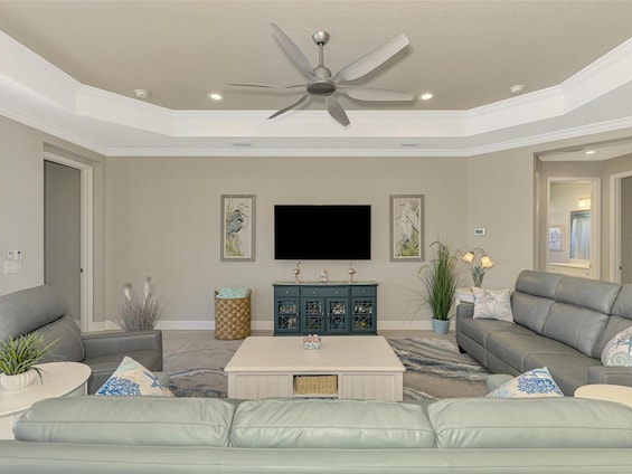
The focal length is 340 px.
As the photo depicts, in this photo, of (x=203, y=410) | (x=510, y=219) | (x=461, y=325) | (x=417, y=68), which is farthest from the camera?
(x=510, y=219)

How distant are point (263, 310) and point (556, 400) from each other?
167 inches

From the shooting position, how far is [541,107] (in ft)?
12.5

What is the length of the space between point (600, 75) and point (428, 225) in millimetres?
2496

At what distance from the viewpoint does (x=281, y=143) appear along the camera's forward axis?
4668 millimetres

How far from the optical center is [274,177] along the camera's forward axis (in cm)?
504

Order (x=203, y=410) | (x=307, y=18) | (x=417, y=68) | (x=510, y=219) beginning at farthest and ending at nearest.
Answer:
(x=510, y=219)
(x=417, y=68)
(x=307, y=18)
(x=203, y=410)

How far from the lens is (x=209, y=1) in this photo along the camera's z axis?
7.52ft

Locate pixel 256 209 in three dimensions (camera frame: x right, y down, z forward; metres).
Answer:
(-0.87, -0.40, 5.04)

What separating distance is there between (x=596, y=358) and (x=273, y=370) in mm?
2455

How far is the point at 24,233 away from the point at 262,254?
2708 millimetres

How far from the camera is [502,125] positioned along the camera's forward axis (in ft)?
13.4

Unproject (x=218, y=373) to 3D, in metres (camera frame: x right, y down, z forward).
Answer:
(-0.97, 1.36, 3.41)

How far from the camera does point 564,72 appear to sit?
3.29m

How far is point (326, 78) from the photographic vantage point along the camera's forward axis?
7.81 ft

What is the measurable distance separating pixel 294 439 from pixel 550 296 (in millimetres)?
3318

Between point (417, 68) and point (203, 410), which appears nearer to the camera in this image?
point (203, 410)

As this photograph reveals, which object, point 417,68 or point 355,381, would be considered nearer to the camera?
point 355,381

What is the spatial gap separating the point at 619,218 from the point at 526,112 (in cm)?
296

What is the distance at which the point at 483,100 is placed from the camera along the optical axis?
397 cm

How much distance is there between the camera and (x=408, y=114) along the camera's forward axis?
433 centimetres

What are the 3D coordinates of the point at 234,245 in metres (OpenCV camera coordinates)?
(-1.20, 0.12, 5.03)

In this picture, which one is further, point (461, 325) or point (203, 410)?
point (461, 325)
